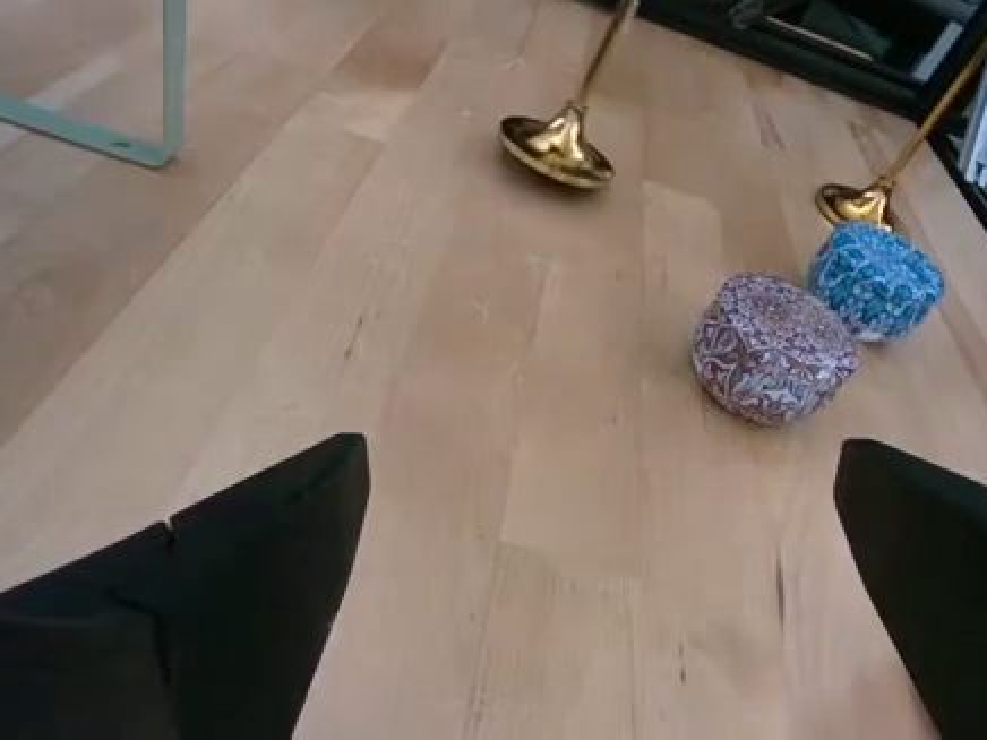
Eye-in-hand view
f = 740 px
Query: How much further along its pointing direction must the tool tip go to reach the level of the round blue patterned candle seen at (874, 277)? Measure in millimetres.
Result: 259 millimetres.
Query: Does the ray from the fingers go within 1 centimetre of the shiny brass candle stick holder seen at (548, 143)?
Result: Nope.
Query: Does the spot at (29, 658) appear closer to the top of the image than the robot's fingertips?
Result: Nope.
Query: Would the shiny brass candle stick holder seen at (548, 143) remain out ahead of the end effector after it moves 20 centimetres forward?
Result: Yep.
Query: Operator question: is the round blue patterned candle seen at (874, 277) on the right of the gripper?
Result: Yep.
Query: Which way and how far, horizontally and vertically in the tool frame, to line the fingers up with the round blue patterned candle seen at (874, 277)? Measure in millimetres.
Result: Right by 161 millimetres / down by 40 millimetres.
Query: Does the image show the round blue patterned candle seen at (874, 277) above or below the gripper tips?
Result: Above.
